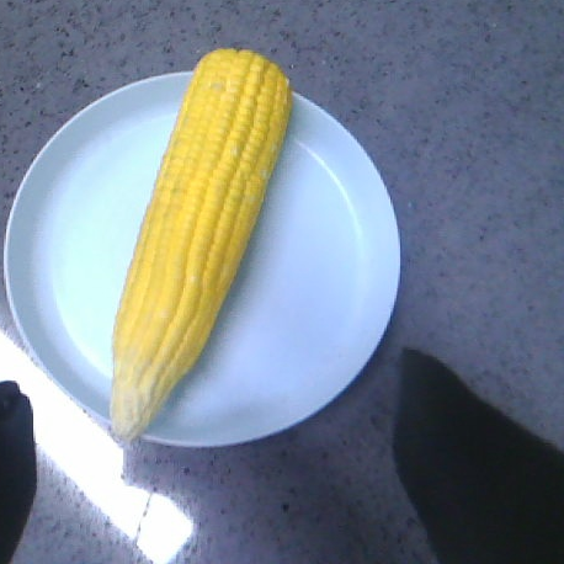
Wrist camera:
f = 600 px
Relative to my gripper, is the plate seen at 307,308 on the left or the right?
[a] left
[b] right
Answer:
[b] right
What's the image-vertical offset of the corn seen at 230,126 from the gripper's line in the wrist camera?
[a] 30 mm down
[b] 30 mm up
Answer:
[b] 30 mm up
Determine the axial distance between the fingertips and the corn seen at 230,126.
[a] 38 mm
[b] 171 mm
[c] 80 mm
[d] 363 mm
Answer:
[b] 171 mm
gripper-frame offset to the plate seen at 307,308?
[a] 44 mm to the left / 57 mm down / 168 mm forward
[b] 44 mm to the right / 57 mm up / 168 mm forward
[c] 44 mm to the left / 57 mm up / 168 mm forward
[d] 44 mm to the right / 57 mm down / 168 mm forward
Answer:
[d] 44 mm to the right / 57 mm down / 168 mm forward
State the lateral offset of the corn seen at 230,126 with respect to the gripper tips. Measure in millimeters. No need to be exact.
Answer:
6 mm to the right
